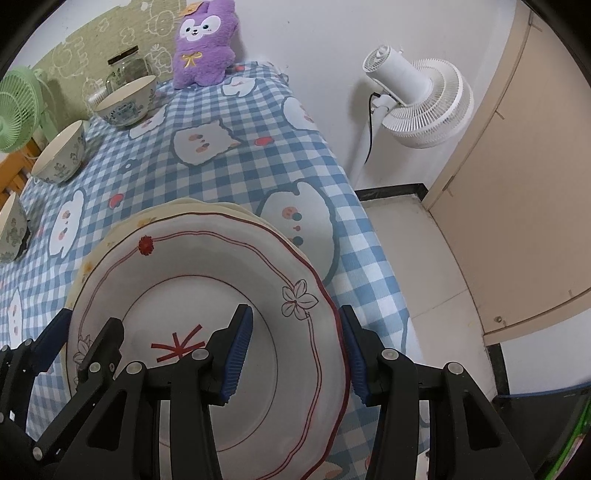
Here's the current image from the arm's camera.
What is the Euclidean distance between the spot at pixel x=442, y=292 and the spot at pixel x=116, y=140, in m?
1.288 m
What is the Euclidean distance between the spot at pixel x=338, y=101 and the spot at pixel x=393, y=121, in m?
0.210 m
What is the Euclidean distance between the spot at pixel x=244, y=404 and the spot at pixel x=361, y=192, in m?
1.106 m
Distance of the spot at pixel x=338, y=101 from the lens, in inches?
22.9 in
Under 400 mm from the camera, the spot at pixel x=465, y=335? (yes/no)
No
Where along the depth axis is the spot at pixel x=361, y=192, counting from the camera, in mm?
1074 mm
